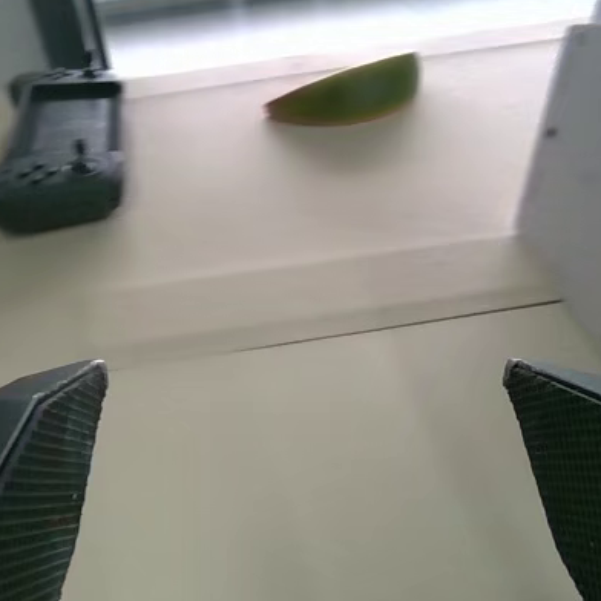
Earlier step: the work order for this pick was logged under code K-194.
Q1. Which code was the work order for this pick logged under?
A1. The work order was logged under code K-194.

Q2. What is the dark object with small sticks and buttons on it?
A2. It looks like a handheld controller.

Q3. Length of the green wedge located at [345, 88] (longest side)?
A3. That's around 12.2 centimetres.

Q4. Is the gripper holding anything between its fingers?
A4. No, nothing.

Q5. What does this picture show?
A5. A robot gripper's two dark ridged fingers are open over a pale surface, with a green wedge-shaped object and a dark handheld controller further back.

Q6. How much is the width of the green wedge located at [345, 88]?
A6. Somewhere near 3.9 centimetres.

